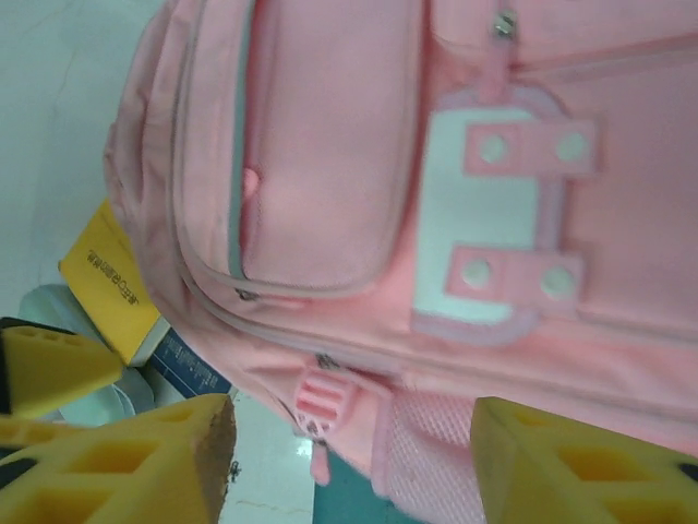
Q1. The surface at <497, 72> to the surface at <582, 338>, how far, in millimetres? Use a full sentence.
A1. Between the surface at <497, 72> and the surface at <582, 338>, the distance is 126 mm.

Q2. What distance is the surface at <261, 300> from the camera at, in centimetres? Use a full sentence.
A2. The range from the camera to the surface at <261, 300> is 24.8 cm.

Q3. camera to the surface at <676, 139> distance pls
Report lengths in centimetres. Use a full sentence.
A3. The z-distance from the camera to the surface at <676, 139> is 16.7 cm.

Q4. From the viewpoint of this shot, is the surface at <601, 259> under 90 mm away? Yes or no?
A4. No.

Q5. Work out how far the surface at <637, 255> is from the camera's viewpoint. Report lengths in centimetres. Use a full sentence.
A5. The surface at <637, 255> is at a depth of 17.0 cm.

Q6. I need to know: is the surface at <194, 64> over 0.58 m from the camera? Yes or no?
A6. No.

